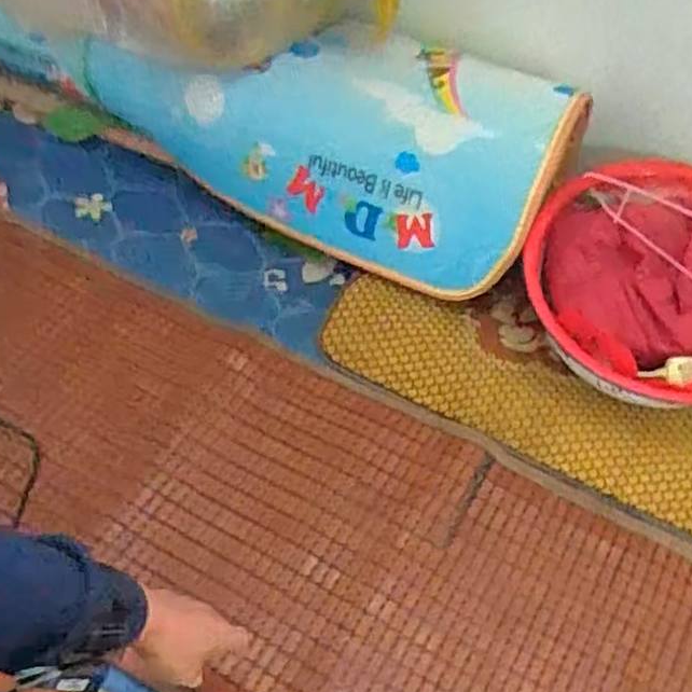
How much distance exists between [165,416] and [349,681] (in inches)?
17.73

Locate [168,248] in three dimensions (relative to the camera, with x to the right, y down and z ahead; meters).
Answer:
(-0.283, -0.150, 1.212)

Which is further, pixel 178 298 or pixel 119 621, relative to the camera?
pixel 178 298

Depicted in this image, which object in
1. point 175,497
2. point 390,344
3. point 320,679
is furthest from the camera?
point 390,344

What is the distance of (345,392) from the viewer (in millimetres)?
1022

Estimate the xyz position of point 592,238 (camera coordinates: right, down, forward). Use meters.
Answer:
(0.327, -0.139, 0.966)

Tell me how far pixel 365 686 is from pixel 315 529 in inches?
8.05

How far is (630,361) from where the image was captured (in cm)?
88.6

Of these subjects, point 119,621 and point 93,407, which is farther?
point 93,407

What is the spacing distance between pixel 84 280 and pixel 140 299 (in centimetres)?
9.5

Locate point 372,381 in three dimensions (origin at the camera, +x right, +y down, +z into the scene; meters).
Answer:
(0.038, 0.052, 1.026)

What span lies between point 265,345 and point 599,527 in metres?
0.534

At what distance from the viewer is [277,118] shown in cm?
109.3

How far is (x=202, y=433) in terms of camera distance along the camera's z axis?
100.1 cm

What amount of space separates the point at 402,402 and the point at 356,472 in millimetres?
122

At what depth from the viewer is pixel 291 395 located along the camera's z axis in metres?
1.027

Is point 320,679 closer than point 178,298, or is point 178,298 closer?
point 320,679

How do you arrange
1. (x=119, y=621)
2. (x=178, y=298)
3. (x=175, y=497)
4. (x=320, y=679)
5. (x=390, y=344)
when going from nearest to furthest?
(x=119, y=621) < (x=320, y=679) < (x=175, y=497) < (x=390, y=344) < (x=178, y=298)

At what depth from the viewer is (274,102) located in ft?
3.580

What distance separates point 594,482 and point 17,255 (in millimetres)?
926

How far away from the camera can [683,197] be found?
982mm

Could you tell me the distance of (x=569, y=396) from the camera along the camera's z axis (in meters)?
0.989

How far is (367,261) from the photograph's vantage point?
3.645ft
